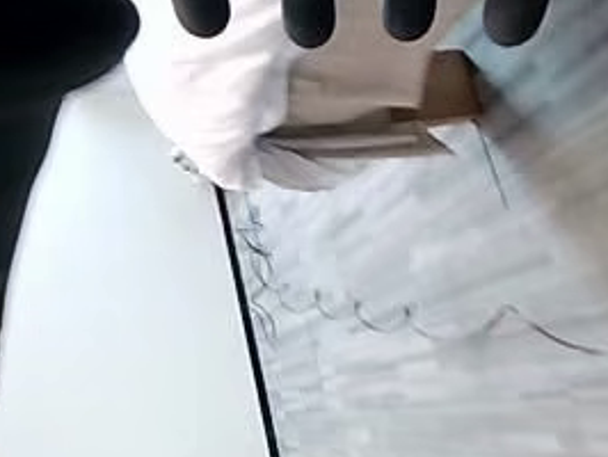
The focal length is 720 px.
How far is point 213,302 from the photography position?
2.638 m

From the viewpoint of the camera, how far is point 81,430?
2.463 m

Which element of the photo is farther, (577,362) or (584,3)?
(577,362)

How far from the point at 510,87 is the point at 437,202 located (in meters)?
0.292

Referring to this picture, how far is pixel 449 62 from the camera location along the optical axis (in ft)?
3.365

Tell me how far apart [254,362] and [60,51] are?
261.6 cm

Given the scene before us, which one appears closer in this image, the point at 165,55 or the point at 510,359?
the point at 165,55

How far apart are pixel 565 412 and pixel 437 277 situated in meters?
0.322

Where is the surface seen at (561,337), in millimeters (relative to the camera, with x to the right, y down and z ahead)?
(354, 147, 1011)

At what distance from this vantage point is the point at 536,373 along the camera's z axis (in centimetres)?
108.0

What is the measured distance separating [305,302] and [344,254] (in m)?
0.376

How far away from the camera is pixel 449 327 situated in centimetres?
128.8

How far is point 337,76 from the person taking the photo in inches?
31.13

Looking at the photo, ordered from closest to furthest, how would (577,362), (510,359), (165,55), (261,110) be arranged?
1. (165,55)
2. (261,110)
3. (577,362)
4. (510,359)

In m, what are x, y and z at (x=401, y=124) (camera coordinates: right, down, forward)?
(0.137, -0.145, 0.992)

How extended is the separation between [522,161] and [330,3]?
2.845 feet

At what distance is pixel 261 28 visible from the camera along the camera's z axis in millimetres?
532

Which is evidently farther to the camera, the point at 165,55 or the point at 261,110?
the point at 261,110

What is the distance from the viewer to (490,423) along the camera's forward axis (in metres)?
1.231

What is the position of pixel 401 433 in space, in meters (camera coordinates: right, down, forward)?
(0.206, 0.427, 1.571)

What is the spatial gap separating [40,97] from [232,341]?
8.525 feet

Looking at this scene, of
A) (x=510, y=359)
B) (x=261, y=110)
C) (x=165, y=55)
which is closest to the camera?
(x=165, y=55)

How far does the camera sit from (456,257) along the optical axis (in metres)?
1.208
